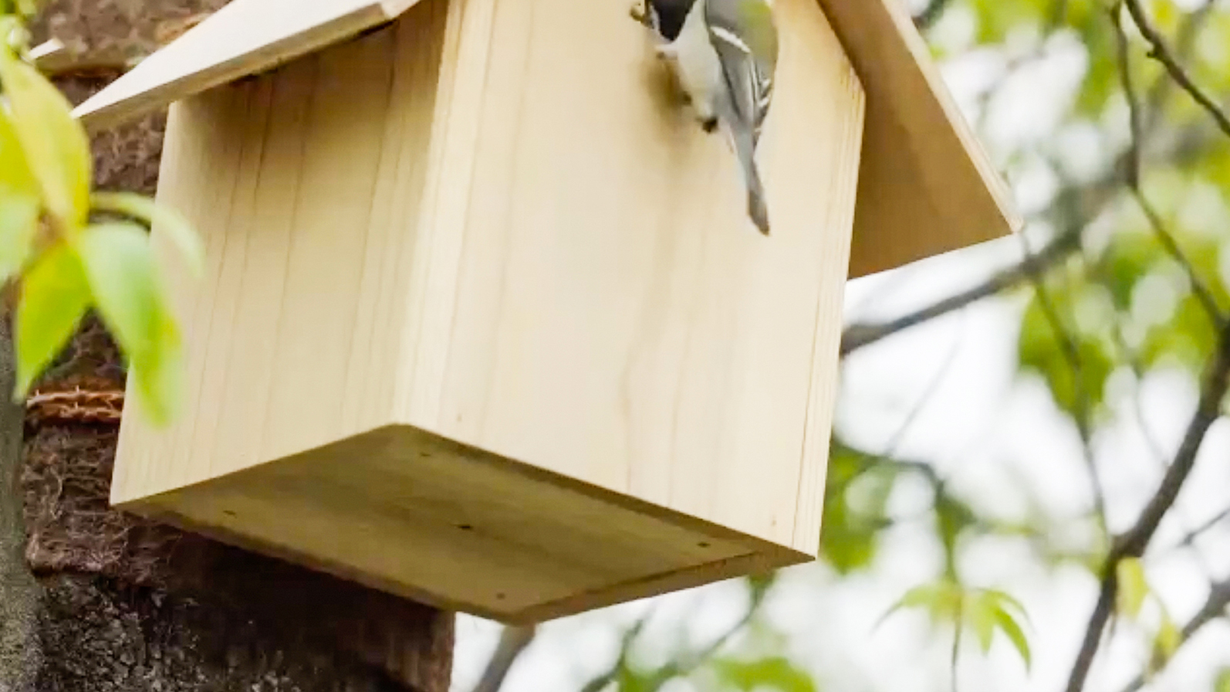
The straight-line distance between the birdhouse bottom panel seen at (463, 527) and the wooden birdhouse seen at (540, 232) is 0.15 metres.
